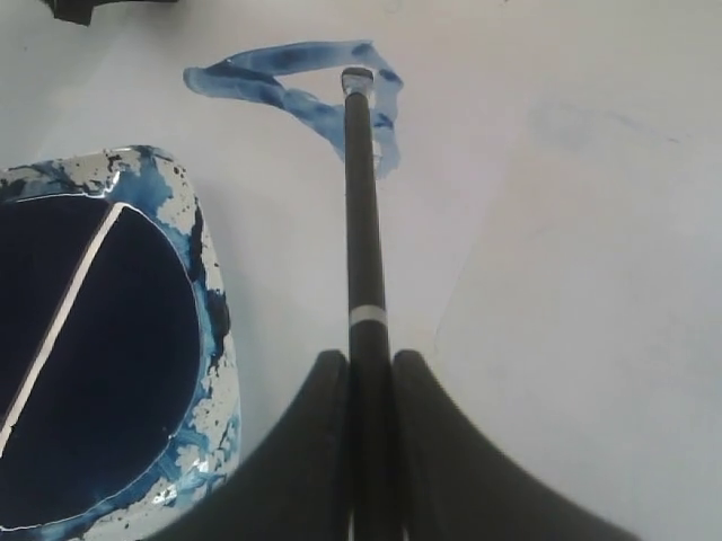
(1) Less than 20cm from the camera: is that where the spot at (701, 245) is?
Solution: no
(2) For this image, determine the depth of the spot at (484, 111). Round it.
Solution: approximately 0.41m
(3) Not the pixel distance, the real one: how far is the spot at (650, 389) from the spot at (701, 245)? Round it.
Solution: approximately 0.11m
